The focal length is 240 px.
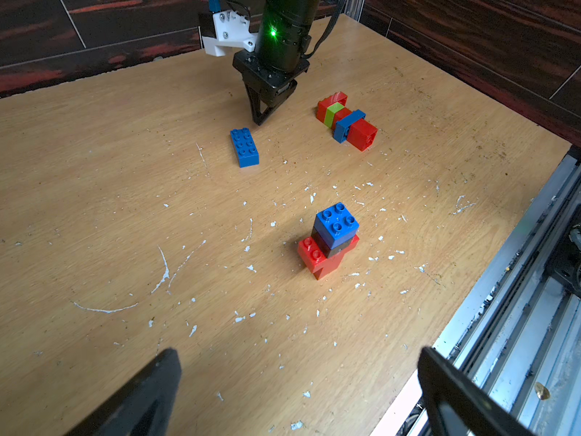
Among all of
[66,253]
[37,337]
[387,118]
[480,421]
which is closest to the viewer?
[480,421]

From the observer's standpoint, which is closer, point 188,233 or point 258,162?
point 188,233

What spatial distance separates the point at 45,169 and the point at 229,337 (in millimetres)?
350

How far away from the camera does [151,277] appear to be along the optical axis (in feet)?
0.94

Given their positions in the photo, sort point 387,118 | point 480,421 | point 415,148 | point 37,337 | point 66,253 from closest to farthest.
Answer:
point 480,421
point 37,337
point 66,253
point 415,148
point 387,118

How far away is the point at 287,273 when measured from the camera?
30.5cm

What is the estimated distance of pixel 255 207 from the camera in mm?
353

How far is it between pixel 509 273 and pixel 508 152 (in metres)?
0.28

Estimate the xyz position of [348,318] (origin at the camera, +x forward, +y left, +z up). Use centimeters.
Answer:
(28.4, -6.8, -11.0)

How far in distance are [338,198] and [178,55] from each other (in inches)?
18.87

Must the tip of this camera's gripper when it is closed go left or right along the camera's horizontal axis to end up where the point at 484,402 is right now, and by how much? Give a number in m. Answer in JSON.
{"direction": "right", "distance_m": 0.052}

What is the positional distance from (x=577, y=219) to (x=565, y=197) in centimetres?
7.0

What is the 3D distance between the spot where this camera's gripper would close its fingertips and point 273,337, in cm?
18.6

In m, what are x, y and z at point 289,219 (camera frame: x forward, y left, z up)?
(0.347, 0.001, -0.003)

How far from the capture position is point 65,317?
0.25m

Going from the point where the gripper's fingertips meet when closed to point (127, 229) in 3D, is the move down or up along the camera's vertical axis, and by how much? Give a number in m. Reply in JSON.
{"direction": "up", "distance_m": 0.037}

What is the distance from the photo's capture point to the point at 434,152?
1.524ft

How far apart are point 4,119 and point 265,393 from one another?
0.55m

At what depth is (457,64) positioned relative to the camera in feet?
2.11

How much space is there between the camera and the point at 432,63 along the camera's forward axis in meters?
0.69

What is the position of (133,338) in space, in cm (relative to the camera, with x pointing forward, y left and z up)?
(25.0, 16.1, -11.6)

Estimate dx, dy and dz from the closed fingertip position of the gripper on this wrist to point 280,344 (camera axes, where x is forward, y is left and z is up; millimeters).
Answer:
(167, 12, -76)

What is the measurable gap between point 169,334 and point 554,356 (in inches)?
17.27

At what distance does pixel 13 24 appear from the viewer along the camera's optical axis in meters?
0.38

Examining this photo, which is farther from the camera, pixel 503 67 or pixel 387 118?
pixel 503 67

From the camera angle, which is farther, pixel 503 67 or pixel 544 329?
pixel 503 67

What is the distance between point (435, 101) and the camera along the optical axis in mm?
561
